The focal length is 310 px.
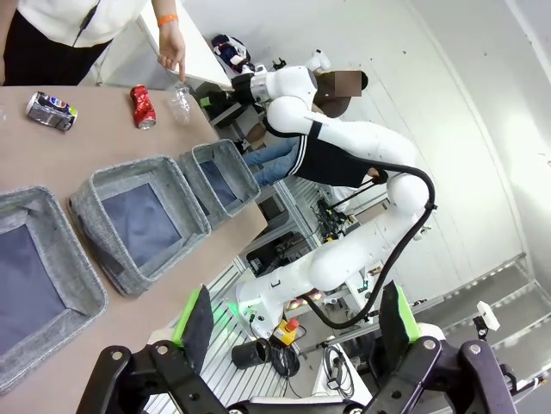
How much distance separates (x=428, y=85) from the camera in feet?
9.448

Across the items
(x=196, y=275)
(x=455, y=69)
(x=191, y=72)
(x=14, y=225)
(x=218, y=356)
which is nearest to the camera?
(x=14, y=225)

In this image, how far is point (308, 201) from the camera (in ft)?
7.622

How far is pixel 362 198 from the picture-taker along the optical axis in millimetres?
3195

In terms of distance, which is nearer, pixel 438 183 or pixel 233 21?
pixel 233 21

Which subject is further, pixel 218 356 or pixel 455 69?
pixel 455 69

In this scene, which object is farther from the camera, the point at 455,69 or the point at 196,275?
the point at 455,69

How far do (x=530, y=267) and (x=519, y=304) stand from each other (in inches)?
23.65

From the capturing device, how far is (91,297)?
0.420 meters

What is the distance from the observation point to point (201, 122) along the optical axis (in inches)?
44.25

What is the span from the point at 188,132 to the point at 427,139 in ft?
9.330

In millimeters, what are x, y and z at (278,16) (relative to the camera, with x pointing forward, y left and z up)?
(2661, 5, 1902)

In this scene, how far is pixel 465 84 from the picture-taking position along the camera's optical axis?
2.689 meters

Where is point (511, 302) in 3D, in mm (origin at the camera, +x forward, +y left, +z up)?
(2641, -2546, -994)

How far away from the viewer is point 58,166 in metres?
0.501

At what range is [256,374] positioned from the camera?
92.8cm

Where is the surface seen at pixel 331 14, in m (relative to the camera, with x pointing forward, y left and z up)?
(2.907, -0.566, 2.139)

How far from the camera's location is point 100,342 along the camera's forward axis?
0.430 metres

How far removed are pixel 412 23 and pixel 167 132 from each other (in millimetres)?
3057

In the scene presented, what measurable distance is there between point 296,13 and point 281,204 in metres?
1.936

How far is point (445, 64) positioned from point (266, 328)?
10.381ft

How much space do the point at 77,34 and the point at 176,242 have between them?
565 mm

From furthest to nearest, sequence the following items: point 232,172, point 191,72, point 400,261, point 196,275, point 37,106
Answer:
point 400,261, point 191,72, point 232,172, point 196,275, point 37,106
